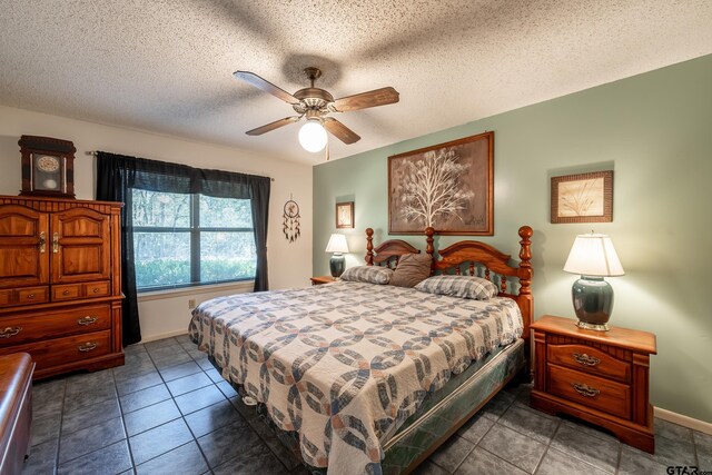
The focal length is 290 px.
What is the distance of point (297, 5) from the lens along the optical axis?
5.00 feet

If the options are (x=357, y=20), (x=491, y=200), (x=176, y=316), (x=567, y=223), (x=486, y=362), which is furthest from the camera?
(x=176, y=316)

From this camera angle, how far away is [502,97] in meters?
2.56

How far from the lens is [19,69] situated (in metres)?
2.15

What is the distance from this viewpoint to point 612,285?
229 centimetres

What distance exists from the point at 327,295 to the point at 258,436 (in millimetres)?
1218

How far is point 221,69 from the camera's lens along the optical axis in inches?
83.7

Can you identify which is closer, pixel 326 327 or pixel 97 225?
pixel 326 327

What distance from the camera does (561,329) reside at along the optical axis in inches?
83.0

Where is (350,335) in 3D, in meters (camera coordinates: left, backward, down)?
(0.03, -1.69, 0.57)

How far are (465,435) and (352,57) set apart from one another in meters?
2.62

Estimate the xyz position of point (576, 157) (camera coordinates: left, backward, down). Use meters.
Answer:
(-1.86, -2.45, -0.67)

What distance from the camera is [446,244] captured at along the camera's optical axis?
3340 millimetres

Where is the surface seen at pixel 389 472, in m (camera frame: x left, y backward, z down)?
(-0.15, -1.29, 1.04)

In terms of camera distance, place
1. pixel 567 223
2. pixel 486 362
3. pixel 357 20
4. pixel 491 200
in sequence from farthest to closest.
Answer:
pixel 491 200 → pixel 567 223 → pixel 486 362 → pixel 357 20

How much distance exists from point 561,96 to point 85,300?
4.70m

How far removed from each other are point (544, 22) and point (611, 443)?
259 cm

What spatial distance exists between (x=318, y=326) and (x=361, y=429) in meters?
0.80

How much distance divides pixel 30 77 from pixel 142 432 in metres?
2.78

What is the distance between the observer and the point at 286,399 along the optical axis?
54.4 inches

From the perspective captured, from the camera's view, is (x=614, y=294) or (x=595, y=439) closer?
(x=595, y=439)

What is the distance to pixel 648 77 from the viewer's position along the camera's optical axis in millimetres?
2137

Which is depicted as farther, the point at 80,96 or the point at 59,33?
the point at 80,96
